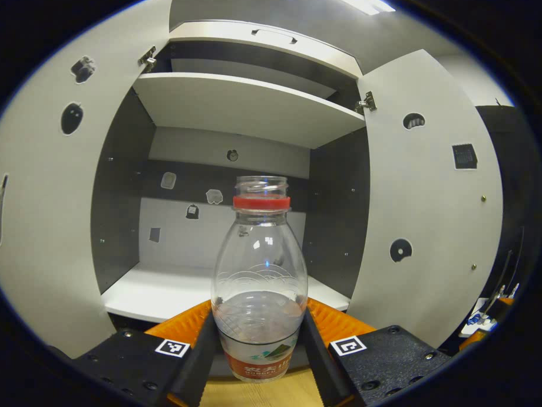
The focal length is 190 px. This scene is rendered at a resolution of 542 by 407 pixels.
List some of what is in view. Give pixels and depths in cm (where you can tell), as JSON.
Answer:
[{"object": "bottle", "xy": [260, 269], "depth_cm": 8.6}, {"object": "stickers", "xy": [400, 250], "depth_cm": 24.1}, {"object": "red label", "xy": [260, 370]}, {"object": "doors", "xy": [431, 227]}]

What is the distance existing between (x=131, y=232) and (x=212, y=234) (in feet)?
0.72

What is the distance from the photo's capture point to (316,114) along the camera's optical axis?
355 millimetres

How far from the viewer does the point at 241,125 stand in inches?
17.11

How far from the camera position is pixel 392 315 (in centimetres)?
20.7

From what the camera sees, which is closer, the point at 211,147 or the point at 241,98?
the point at 241,98

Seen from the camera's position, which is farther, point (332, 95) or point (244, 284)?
point (332, 95)

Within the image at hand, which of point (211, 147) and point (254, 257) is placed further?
point (211, 147)

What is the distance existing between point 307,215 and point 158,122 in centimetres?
52.7

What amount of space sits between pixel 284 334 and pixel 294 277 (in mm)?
46

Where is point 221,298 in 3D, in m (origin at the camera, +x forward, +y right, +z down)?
(0.090, -0.027, 0.060)

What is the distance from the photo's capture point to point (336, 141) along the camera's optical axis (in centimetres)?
46.3

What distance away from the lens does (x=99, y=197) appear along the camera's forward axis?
20.3 cm

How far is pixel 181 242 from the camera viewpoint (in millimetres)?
459

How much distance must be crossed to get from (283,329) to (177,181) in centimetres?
46.2

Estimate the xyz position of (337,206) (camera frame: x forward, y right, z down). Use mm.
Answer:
(439, 163, 9)

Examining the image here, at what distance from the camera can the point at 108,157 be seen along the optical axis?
0.698 feet

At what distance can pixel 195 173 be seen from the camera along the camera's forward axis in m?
0.46
